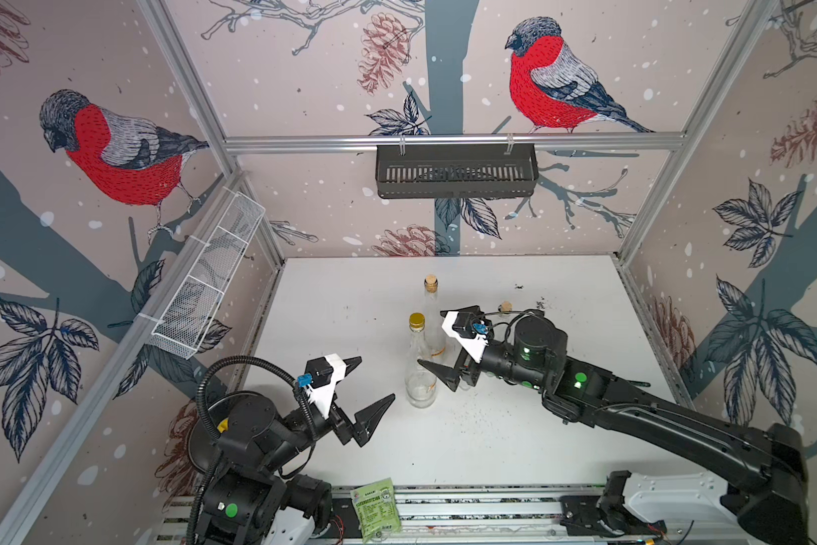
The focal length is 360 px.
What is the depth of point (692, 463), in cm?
46.4
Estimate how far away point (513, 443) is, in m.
0.852
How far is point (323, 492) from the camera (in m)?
0.661
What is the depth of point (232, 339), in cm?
102.2
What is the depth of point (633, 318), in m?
1.080
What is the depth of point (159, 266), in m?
0.763
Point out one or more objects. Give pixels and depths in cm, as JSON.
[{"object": "white wire mesh basket", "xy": [178, 333], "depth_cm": 72.8}, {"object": "black hanging metal basket", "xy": [403, 171], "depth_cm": 95.2}, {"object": "green snack packet", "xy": [376, 508], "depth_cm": 74.8}]
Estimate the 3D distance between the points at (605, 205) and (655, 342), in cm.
43.5
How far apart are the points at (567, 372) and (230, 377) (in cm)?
89.9
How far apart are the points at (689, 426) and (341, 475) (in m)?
0.687
